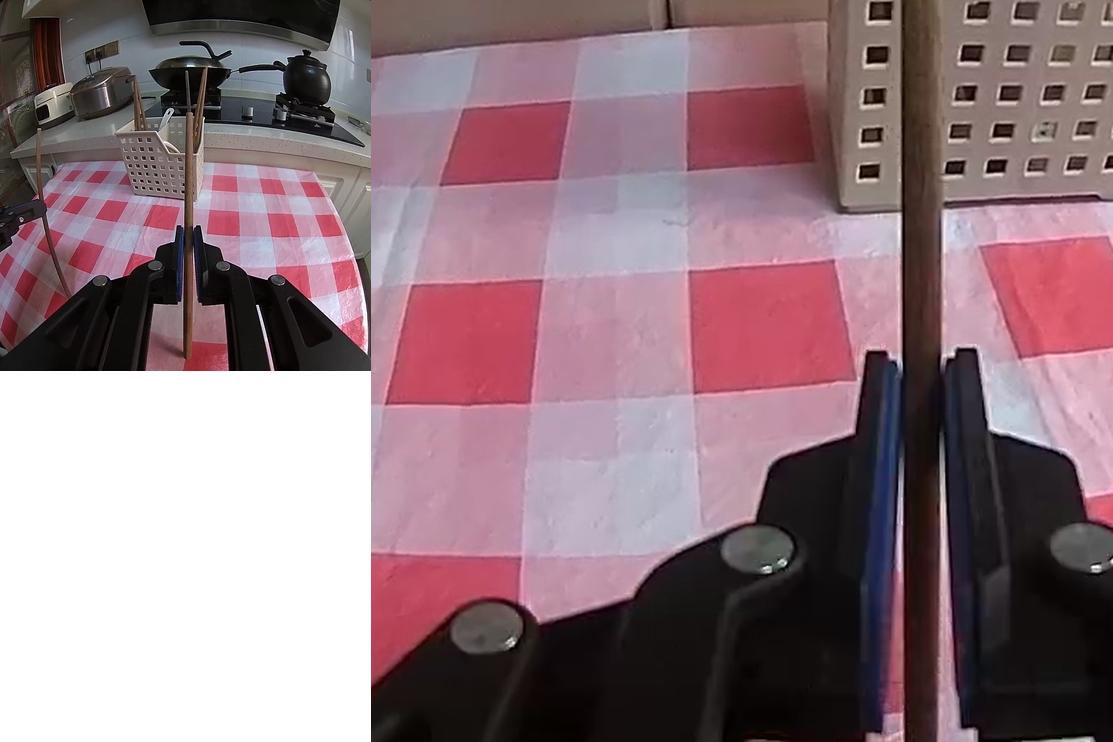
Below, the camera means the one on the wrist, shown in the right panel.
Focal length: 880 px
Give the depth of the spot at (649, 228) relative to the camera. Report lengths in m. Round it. 0.35 m from the camera.
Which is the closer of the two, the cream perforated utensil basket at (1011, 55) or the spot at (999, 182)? The cream perforated utensil basket at (1011, 55) is nearer.
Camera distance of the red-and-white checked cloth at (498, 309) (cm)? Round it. About 33 cm.
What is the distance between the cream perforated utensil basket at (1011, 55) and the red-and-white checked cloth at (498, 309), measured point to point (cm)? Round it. It comes to 21 cm.
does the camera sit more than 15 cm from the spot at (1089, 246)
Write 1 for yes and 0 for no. 1
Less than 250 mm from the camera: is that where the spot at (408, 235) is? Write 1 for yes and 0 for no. 0
